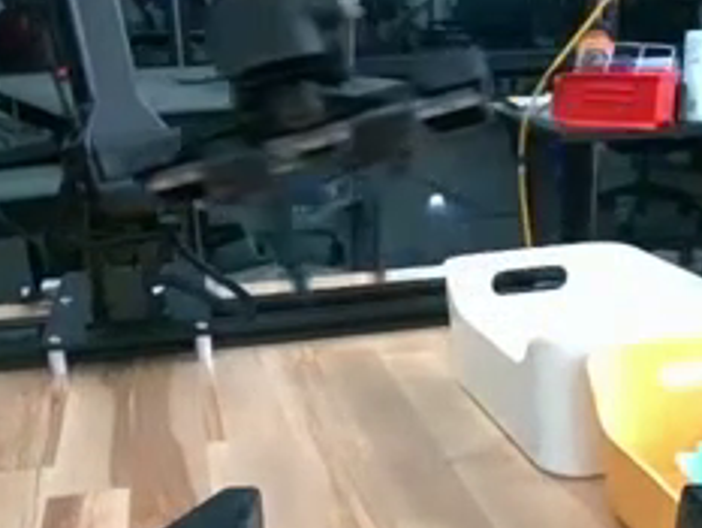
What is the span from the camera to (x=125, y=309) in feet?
2.454

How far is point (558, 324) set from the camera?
26.51 inches

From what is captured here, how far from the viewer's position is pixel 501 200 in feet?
11.926

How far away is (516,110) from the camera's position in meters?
2.683

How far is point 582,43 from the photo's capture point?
2589mm

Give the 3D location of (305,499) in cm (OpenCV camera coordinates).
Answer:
(-2.4, 12.6, 51.3)

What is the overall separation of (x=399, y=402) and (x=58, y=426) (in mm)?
220

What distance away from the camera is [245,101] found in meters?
0.474

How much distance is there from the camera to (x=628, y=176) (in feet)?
12.562

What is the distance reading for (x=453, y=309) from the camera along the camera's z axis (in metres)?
0.640

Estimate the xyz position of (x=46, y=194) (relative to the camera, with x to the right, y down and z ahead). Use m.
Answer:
(-0.343, -0.076, 1.129)

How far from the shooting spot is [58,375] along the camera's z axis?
2.338 ft

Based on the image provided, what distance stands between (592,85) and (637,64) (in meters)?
0.121

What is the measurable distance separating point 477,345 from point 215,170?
21.1 centimetres

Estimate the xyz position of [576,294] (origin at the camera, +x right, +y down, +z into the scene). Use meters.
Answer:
(0.161, 0.022, 0.683)
